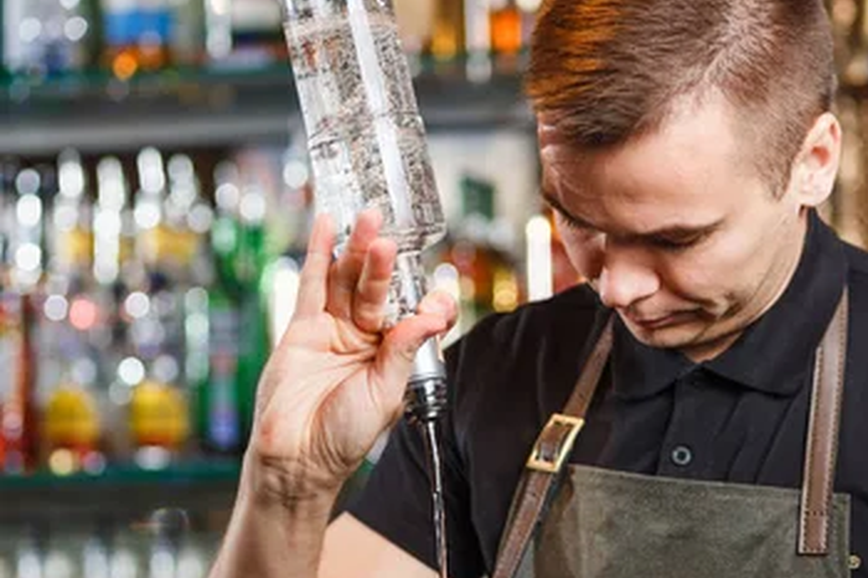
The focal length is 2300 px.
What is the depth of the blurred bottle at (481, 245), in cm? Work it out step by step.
Opposite edges: (467, 172), (486, 313)
Real span ~ 20.8 cm
Span in pixels = sqrt((486 - 467)**2 + (313 - 172)**2) = 142 px
Distance from the camera = focal length * real span / span in pixels = 2300 * 20.8 / 142 = 336.9 cm
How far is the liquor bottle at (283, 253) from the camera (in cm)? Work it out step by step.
Opposite edges: (303, 137), (268, 338)
Real span ~ 30.8 cm
Span in pixels = sqrt((303 - 268)**2 + (338 - 137)**2) = 204 px
Distance from the camera = focal length * real span / span in pixels = 2300 * 30.8 / 204 = 347.3 cm
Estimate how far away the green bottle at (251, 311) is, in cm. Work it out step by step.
Opposite edges: (248, 188), (248, 432)
Real span ~ 36.6 cm
Span in pixels = 432 - 188 = 244 px
Distance from the camera = focal length * real span / span in pixels = 2300 * 36.6 / 244 = 345.0 cm
